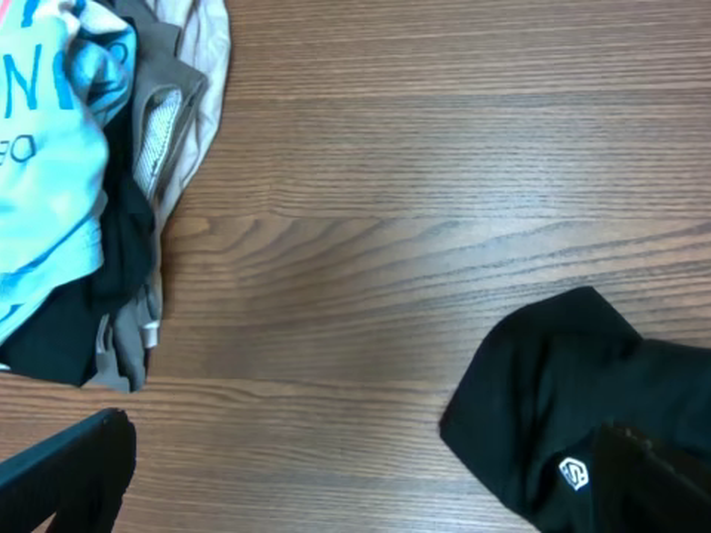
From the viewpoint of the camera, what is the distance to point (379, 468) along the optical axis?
0.358m

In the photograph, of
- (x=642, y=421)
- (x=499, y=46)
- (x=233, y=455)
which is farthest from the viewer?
(x=233, y=455)

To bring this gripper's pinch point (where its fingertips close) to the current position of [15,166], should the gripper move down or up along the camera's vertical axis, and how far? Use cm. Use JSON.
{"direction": "up", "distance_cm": 8.4}

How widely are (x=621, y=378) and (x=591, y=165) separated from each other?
149mm

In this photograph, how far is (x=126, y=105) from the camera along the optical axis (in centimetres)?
29.1

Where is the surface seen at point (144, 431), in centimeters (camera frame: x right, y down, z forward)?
(-16.5, 12.9, 37.8)

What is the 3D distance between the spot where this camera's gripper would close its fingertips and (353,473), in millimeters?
291

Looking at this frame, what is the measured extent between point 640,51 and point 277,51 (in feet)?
0.859

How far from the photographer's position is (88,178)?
0.831ft

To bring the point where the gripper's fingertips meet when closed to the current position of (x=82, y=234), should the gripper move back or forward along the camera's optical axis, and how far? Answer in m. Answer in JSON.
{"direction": "forward", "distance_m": 0.164}

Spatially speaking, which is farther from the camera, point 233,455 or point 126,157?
point 233,455

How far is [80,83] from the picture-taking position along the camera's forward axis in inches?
9.76

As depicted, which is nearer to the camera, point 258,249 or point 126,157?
point 126,157

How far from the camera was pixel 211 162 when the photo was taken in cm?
36.9

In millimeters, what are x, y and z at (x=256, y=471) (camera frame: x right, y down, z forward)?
(-75, 157, 368)

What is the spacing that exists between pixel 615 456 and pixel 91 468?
0.305 feet

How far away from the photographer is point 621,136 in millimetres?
335

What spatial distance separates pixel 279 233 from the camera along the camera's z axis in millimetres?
364

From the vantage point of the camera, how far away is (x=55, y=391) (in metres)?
0.385

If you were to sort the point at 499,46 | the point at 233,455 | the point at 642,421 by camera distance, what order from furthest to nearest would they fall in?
the point at 233,455 > the point at 499,46 > the point at 642,421

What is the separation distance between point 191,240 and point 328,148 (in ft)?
0.412

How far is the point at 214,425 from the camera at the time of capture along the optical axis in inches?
14.62

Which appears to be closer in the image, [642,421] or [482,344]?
[642,421]

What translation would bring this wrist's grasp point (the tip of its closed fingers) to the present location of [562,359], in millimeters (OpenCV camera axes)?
(129, 24, 204)

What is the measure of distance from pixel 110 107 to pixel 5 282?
11.0 centimetres

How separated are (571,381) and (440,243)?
12.7cm

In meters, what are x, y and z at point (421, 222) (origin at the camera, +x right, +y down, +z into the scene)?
(0.048, -0.032, 0.352)
